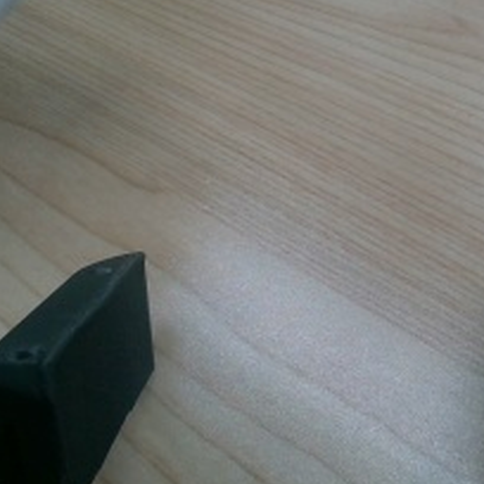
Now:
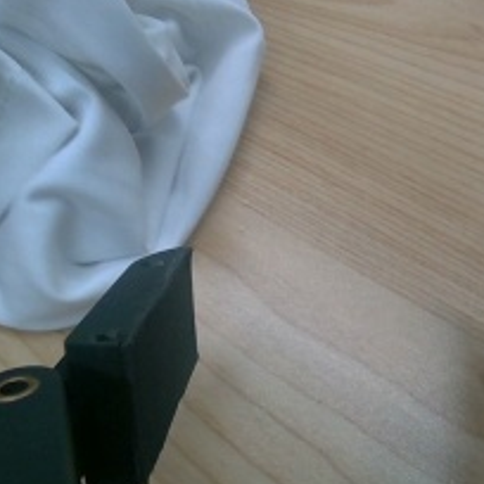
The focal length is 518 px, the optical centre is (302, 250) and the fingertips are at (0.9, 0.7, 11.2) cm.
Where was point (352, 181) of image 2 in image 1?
[325, 186]
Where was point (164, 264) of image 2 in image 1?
[111, 272]
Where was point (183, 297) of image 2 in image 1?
[134, 305]
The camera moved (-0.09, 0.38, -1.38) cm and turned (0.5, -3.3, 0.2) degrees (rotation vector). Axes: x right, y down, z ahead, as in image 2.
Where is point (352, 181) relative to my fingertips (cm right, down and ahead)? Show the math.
Match in image 1: (325, 186)
Lens distortion: small
Corrected for the turn = (325, 186) rotated by (-0.5, 3.3, -0.2) degrees = (355, 190)
Parallax in y = 190 - 181 = 9 px, too small to triangulate
Depth ≈ 13.6 cm
Right of the camera = (x - centre x) · depth / focal length = (352 - 302) · 13.6 / 518 = 1.3 cm
Down from the camera = (y - centre y) · depth / focal length = (181 - 250) · 13.6 / 518 = -1.8 cm
From the fingertips = (right, down, depth) - fingertips = (1.3, -1.8, 13.6) - (0.9, 0.7, 11.2) = (0.4, -2.5, 2.4) cm
Would the fingertips close on that exact spot? no
